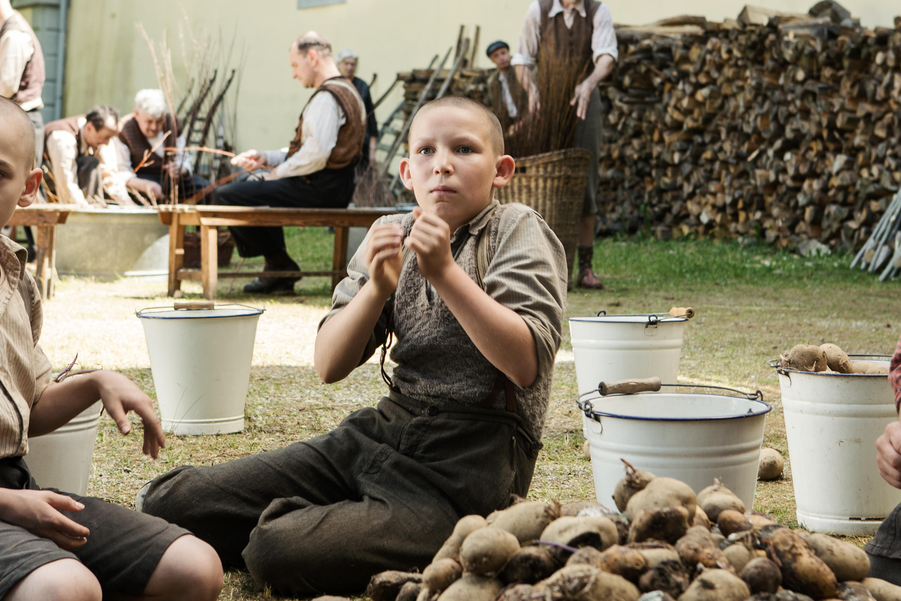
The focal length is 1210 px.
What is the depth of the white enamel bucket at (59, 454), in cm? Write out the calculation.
Edges: (96, 401), (78, 495)
Physical size ≈ 20.4 cm
Apparent size = √((96 − 78)² + (495 − 401)²) = 96 px
Distance = focal length × physical size / apparent size = 1210 × 20.4 / 96 = 257.1 cm
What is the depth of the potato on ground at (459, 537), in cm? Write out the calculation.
Edges: (474, 514), (436, 560)
Physical size ≈ 9.4 cm
Apparent size = √((474 − 436)² + (560 − 514)²) = 60 px
Distance = focal length × physical size / apparent size = 1210 × 9.4 / 60 = 189.6 cm
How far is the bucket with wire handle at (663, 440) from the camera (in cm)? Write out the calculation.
Edges: (579, 406), (771, 408)
Physical size ≈ 36.6 cm
Apparent size = √((771 − 579)² + (408 − 406)²) = 192 px
Distance = focal length × physical size / apparent size = 1210 × 36.6 / 192 = 230.7 cm
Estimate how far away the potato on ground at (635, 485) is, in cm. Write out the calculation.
Edges: (642, 470), (621, 511)
Physical size ≈ 7.7 cm
Apparent size = √((642 − 621)² + (511 − 470)²) = 46 px
Distance = focal length × physical size / apparent size = 1210 × 7.7 / 46 = 202.5 cm
